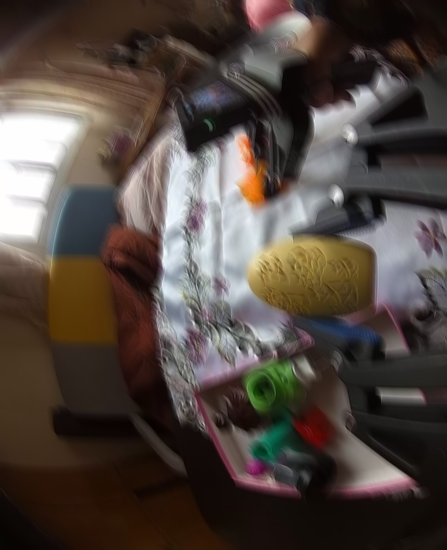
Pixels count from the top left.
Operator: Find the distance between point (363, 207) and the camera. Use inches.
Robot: roughly 2.6 inches
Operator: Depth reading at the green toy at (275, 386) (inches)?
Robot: roughly 7.0 inches
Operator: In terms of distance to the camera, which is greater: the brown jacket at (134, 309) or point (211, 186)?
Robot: the brown jacket at (134, 309)
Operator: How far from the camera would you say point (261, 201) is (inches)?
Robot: roughly 10.4 inches
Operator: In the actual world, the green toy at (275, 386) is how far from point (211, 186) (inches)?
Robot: roughly 13.1 inches
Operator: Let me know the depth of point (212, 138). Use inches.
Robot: roughly 5.4 inches
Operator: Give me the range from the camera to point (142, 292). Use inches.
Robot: roughly 25.5 inches
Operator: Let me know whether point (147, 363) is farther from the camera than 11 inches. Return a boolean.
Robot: true
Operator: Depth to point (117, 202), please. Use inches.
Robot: roughly 32.8 inches
